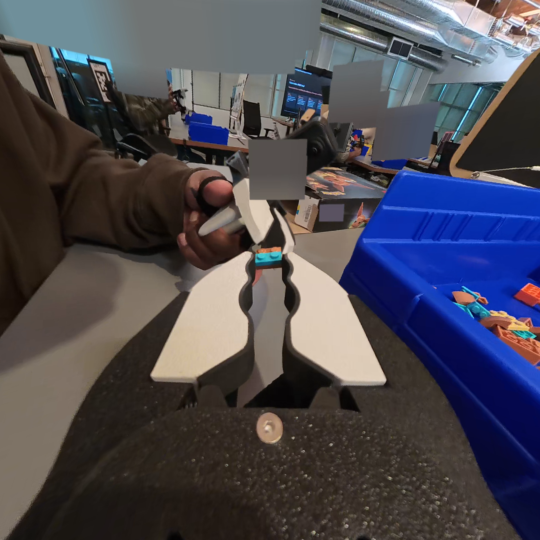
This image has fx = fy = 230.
Input: Where along the depth axis is the spot at (525, 129), counting from the camera? Tell me briefly.
Output: Seen from the camera, the spot at (525, 129) lies at a depth of 384 mm.
Input: Distance of the spot at (140, 161) from camera < 450 mm? Reply YES or NO.
Output: NO.
Input: Would the spot at (63, 92) be farther from the viewpoint than the spot at (193, 151)? Reply YES or NO.
Output: YES.
